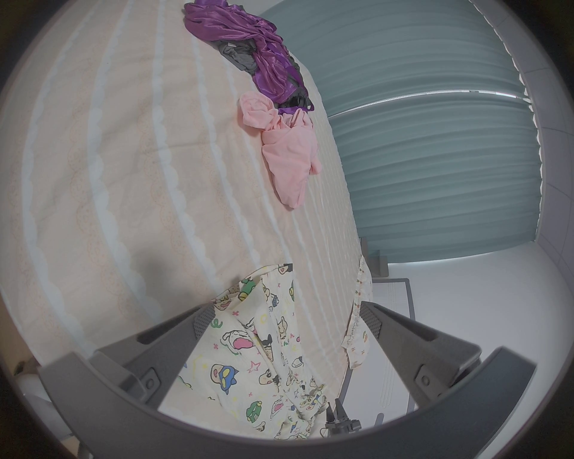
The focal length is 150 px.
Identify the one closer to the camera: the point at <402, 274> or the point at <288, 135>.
The point at <288, 135>.
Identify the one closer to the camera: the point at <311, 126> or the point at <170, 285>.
The point at <170, 285>.
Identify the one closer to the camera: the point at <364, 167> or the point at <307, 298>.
The point at <307, 298>.
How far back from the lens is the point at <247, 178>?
9.8 in.
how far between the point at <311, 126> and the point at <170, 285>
15.6 in.
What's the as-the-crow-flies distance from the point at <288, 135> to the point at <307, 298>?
14.7 in.
